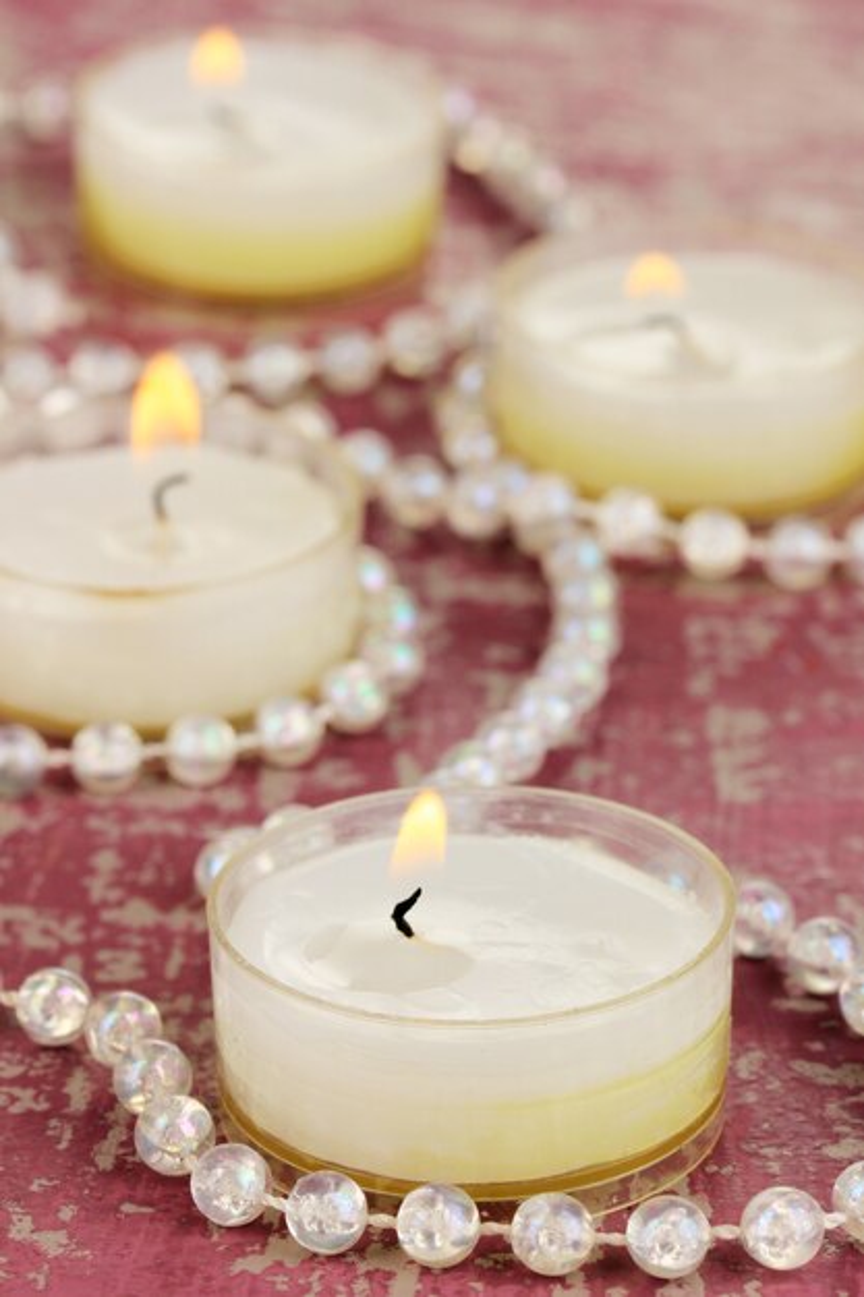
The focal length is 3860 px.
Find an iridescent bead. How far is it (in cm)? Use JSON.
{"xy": [782, 1227], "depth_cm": 27.3}
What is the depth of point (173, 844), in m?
0.327
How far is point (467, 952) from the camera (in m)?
0.281
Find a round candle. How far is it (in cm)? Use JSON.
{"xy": [477, 993], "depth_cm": 27.6}
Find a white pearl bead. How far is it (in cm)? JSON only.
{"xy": [552, 1233], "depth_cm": 27.1}
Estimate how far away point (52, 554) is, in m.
0.342
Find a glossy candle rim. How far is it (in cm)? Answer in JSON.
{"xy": [490, 800], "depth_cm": 29.8}
